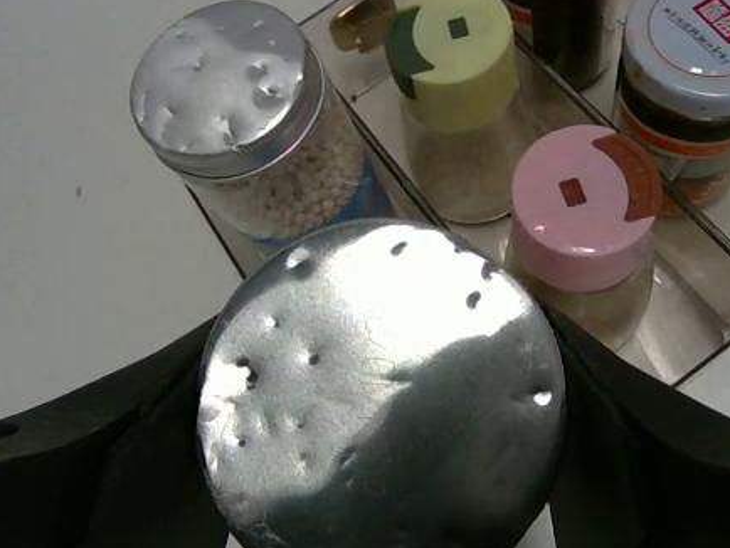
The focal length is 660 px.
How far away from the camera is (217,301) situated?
34.8 centimetres

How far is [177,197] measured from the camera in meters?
0.38

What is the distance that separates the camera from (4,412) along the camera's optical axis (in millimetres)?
357

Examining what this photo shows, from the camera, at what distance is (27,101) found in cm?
43.1

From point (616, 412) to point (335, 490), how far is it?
40 millimetres

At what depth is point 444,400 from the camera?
0.315 feet

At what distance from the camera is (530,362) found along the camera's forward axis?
0.10m

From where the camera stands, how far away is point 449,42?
0.23 m

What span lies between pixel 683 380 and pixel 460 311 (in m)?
0.22

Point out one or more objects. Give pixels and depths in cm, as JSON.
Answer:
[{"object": "yellow-lidded jar", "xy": [458, 47], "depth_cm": 23.0}]

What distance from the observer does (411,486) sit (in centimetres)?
9.3

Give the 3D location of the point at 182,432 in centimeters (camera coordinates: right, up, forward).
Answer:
(-2.7, -2.4, 10.3)

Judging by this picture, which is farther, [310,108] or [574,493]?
[310,108]

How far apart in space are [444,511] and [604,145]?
15.0 cm

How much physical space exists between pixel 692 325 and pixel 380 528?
238mm

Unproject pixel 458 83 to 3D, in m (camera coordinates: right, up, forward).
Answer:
(0.033, 0.067, 0.226)

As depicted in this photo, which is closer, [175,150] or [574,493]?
[574,493]

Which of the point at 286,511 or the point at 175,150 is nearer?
the point at 286,511
